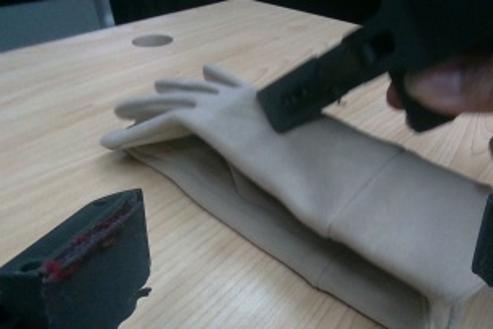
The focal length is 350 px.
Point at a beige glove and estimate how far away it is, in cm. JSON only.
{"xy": [379, 200], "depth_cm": 15.5}
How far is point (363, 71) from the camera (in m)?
0.123
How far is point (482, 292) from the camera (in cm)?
17.2
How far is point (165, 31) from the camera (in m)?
0.470
